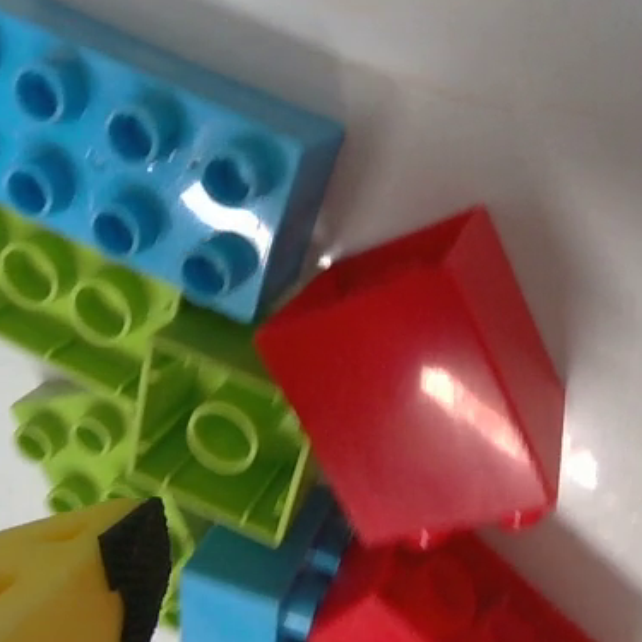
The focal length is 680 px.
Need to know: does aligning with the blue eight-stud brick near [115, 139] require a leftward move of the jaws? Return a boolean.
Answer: true
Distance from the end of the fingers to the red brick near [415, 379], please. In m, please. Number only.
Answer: 0.022
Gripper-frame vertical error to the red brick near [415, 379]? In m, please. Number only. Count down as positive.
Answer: -0.021
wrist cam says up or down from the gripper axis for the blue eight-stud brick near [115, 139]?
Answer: up
